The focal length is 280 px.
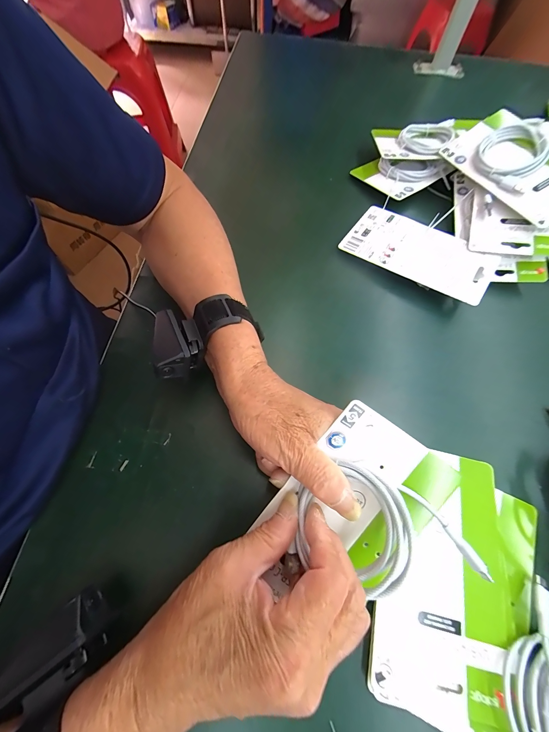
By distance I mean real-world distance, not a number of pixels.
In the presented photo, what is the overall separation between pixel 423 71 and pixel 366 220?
1.535 feet

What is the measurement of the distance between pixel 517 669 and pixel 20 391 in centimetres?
39.7

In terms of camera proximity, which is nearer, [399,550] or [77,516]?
[399,550]

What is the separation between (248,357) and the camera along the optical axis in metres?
0.226

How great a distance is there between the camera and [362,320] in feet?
2.401

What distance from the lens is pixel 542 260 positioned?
328mm

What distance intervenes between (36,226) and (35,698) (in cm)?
28.4

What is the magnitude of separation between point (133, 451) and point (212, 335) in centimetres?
13.7

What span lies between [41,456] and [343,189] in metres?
0.542

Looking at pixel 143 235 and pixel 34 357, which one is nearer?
pixel 34 357

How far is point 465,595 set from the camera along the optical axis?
221 mm

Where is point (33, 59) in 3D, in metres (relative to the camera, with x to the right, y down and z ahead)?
(-0.144, -0.183, 0.168)

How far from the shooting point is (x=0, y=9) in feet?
0.503

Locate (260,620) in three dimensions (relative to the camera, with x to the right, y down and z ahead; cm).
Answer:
(-0.7, 13.2, 14.6)

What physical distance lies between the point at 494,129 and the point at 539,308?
0.235 metres

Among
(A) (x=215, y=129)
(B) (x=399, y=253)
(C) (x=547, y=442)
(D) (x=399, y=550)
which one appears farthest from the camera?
(A) (x=215, y=129)

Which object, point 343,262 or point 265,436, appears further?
point 343,262

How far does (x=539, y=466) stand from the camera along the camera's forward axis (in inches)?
11.16

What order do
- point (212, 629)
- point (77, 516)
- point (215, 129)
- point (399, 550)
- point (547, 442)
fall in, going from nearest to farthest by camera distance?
point (212, 629) < point (399, 550) < point (77, 516) < point (547, 442) < point (215, 129)

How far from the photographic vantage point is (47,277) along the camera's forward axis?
19.4cm

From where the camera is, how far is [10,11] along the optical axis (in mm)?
157

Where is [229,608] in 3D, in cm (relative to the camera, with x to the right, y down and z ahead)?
(-2.5, 13.2, 15.3)

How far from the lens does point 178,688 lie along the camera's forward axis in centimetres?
14.0
